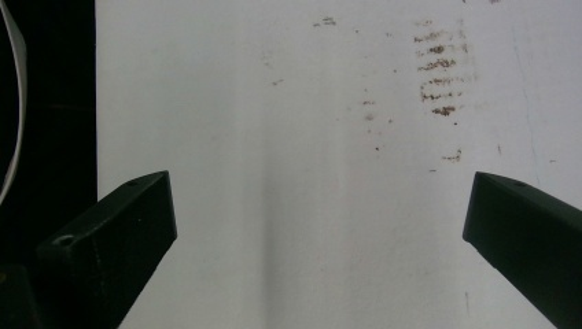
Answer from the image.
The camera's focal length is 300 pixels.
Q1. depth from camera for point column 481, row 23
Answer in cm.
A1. 21.7cm.

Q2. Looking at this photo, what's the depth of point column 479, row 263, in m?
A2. 0.200m.

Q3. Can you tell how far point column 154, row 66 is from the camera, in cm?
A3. 20.3cm.

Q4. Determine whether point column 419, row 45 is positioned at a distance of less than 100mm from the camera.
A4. Nope.

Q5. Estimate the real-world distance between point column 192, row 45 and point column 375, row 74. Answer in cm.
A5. 12.9cm.

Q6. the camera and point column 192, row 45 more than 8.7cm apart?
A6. Yep.

